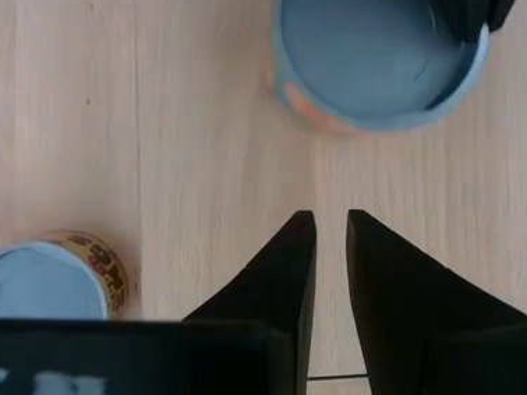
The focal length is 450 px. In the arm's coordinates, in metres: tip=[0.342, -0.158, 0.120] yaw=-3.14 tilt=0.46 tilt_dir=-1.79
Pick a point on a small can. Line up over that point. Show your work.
Small can: pixel (53, 277)
Spot straight below the gripper: (280, 209)
Gap right in the picture: about -0.102 m
Gap up in the picture: about -0.028 m
Picture right, in the arm's axes = (cos(yaw), sin(yaw)) = (cos(-3.14), sin(-3.14)) = (-1.000, -0.002)
Picture up, in the arm's axes = (-sin(yaw), cos(yaw)) = (0.002, -1.000)
Move = gap right * picture right + gap up * picture up = -0.102 * (-1.000, -0.002) + (-0.028) * (0.002, -1.000) = (0.102, 0.028) m
New position = tip + move = (0.342, -0.158) + (0.102, 0.028) = (0.444, -0.130) m
Length of the move = sqrt(0.102^2 + 0.028^2) = 0.106 m
Lined up already (within 0.02 m)? 0.106 >= 0.02, so no
